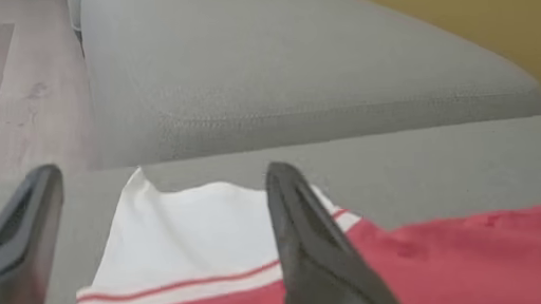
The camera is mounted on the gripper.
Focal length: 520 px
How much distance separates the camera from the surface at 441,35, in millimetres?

859 millimetres

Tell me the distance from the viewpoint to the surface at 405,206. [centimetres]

35.5 centimetres

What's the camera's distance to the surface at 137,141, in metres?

0.594 metres

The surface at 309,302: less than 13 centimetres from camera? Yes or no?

yes

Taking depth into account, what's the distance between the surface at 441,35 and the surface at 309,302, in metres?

0.838 metres

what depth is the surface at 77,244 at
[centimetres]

29.1 centimetres

